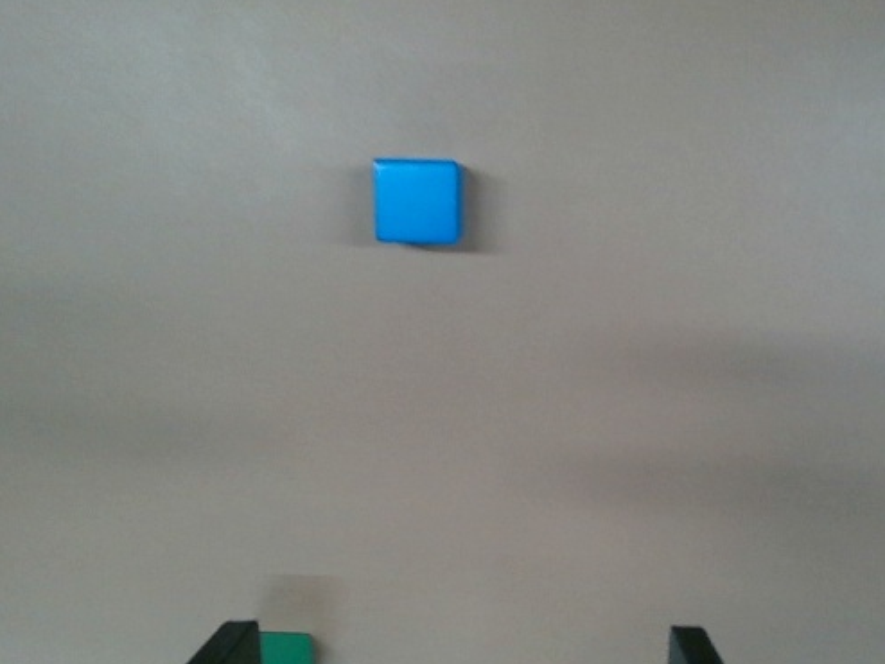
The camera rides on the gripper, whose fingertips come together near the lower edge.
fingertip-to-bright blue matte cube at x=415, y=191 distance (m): 0.321
